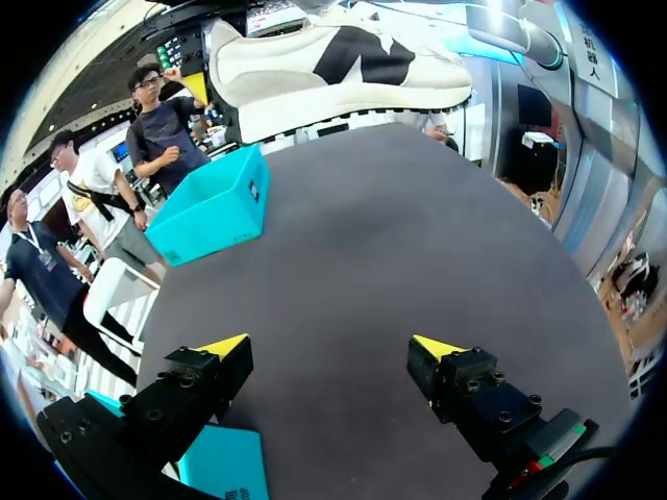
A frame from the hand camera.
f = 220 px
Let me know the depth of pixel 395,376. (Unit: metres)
About 0.241 metres
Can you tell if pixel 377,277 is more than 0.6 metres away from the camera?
Nope
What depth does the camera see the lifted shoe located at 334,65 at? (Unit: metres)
About 0.121 metres
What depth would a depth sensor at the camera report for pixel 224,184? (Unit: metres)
About 0.739 metres
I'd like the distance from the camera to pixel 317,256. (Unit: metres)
About 0.417 metres
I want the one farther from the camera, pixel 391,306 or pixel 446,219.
Pixel 446,219
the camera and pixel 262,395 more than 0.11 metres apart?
Yep
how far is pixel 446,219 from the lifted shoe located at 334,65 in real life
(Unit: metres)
About 0.375 metres
